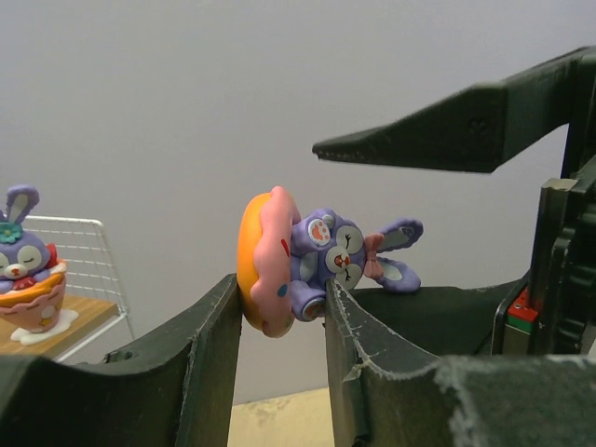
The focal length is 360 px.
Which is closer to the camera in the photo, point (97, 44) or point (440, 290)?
point (440, 290)

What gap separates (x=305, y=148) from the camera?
559 mm

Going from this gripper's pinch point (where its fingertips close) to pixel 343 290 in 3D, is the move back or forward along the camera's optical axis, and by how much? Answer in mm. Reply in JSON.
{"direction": "back", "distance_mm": 21}

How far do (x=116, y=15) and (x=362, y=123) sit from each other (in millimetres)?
363

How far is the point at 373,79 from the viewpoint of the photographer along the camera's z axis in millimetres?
539

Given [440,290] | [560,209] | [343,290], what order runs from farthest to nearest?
[440,290] > [343,290] > [560,209]

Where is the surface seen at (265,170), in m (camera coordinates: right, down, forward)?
(-0.059, -0.086, 0.561)

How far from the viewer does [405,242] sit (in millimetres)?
186

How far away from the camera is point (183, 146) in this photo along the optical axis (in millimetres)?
531

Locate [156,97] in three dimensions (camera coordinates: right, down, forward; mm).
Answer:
(-205, -180, 503)

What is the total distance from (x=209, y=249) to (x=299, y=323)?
0.215m

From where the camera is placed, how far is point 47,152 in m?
0.505

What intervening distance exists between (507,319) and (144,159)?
1.721 ft

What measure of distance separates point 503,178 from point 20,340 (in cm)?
68.2

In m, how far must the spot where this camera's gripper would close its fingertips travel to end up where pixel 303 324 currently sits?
0.541

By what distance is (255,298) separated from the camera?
0.124 meters

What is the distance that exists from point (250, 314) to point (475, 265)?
65.1 cm

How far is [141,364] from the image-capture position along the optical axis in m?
0.068

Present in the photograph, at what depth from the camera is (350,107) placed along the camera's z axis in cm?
54.8

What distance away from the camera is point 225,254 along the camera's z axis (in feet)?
1.960

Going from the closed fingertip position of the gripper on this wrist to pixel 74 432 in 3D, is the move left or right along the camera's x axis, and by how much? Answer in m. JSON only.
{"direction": "left", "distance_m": 0.020}

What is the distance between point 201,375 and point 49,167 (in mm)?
557

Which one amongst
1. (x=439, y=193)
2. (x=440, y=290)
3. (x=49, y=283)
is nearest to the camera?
(x=440, y=290)

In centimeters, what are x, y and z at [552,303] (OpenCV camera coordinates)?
(7.5, 2.3, 10.8)

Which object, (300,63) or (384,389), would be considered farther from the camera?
(300,63)

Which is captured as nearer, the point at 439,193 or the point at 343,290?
the point at 343,290

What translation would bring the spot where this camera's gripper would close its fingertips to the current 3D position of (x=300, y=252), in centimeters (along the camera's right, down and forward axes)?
(0.7, -1.5, -1.2)
